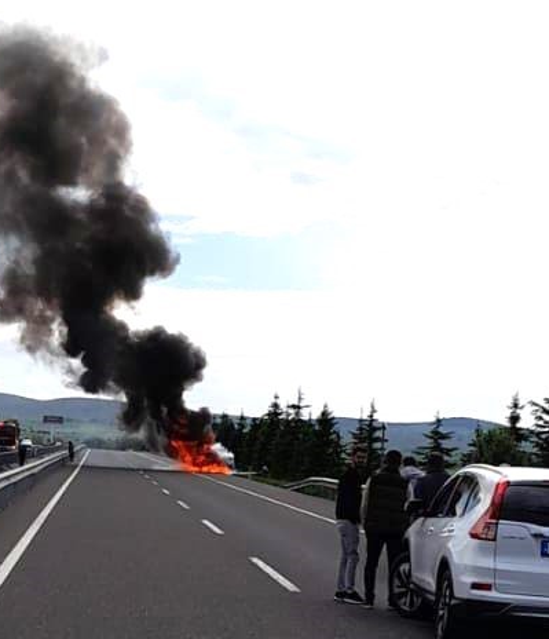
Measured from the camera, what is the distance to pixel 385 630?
11799 mm

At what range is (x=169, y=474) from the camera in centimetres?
5756

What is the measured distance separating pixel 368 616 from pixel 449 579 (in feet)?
7.25

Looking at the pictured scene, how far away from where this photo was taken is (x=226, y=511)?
28.8 metres

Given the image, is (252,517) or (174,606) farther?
(252,517)

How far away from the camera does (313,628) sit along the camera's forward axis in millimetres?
11531

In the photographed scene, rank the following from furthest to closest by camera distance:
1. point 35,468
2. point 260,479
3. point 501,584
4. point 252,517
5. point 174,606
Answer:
1. point 260,479
2. point 35,468
3. point 252,517
4. point 174,606
5. point 501,584

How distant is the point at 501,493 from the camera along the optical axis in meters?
10.5

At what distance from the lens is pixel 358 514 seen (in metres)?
13.7

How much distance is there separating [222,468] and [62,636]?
61650 millimetres

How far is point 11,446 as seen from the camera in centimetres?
6964

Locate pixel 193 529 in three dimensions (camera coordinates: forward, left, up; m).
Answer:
(22.71, 1.46, -3.70)

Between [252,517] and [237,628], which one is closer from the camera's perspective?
[237,628]

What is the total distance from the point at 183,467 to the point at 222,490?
31.2 metres

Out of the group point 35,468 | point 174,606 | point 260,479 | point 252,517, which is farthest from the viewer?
point 260,479

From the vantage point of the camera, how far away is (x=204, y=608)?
1248 cm

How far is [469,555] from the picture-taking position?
10.5 meters

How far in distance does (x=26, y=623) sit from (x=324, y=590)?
4440 millimetres

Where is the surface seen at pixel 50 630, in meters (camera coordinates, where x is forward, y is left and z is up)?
(10.70, 1.88, -2.58)

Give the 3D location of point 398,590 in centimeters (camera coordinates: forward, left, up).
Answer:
(1467, -137, -302)

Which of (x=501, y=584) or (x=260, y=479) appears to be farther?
(x=260, y=479)

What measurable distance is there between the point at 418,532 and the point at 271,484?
40.3 meters

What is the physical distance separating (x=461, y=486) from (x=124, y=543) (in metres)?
8.79
